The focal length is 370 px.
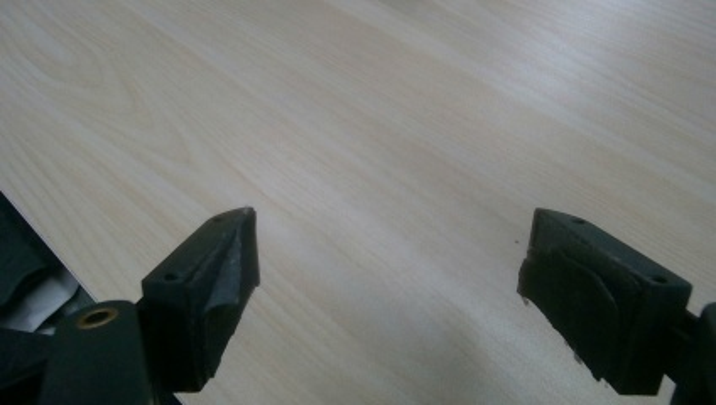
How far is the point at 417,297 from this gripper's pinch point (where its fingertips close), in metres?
0.041

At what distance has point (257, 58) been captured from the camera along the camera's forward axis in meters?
0.200

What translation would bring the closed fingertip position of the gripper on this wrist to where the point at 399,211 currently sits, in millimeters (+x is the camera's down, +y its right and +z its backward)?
(-5, 9, -44)

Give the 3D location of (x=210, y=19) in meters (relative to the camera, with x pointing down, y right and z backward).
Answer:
(-0.109, -0.086, -0.215)

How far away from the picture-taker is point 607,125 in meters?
0.179

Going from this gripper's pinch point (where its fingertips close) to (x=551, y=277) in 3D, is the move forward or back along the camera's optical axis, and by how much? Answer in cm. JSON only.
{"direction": "back", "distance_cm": 2.7}

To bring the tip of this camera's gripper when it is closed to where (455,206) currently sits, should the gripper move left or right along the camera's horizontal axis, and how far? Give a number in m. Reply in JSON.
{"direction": "right", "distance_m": 0.033}

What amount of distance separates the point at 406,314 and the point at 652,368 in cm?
7.9

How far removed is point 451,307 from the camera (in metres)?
0.137

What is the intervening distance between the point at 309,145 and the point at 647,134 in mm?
163

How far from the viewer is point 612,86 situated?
0.625 feet

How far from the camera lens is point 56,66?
0.646ft

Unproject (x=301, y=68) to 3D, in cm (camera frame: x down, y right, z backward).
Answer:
(-7.3, -2.9, -19.6)

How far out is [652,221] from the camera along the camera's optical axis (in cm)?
15.4

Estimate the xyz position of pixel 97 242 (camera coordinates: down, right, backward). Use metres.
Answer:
(0.016, -0.106, -0.149)

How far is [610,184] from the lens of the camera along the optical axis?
0.163 m

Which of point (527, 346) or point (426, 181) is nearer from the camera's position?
point (527, 346)

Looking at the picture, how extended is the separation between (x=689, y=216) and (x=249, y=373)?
0.622 feet

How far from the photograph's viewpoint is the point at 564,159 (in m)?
0.169

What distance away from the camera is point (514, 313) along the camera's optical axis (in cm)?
13.7

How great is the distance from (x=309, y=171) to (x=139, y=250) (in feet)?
0.253

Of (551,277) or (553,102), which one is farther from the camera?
(553,102)

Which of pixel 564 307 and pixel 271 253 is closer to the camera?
pixel 564 307

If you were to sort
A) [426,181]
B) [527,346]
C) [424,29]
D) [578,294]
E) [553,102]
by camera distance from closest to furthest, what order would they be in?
1. [578,294]
2. [527,346]
3. [426,181]
4. [553,102]
5. [424,29]

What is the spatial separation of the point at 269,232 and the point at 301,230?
1.3 cm

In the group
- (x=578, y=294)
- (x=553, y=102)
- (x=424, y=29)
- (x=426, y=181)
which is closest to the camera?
(x=578, y=294)

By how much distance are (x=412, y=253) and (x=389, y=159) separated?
0.153 feet
